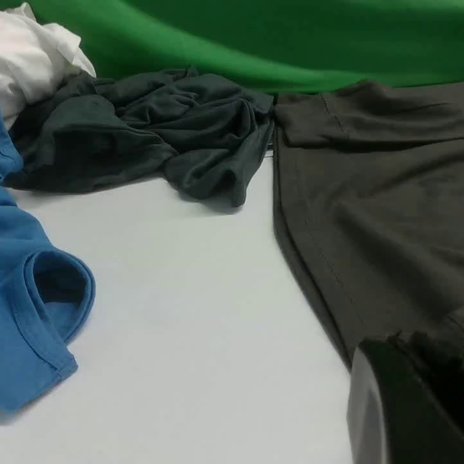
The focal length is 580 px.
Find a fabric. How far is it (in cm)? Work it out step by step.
Pixel: (175, 123)
Endpoints: (16, 121), (267, 141)
Apparent size = √((267 - 16)² + (141 - 121)²) = 252 px
Real size ≈ 23.2 cm
Distance = focal length × real size / apparent size = 580 × 23.2 / 252 = 53.4 cm
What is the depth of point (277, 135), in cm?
55.5
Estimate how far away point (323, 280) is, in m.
0.379
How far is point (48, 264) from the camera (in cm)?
36.8
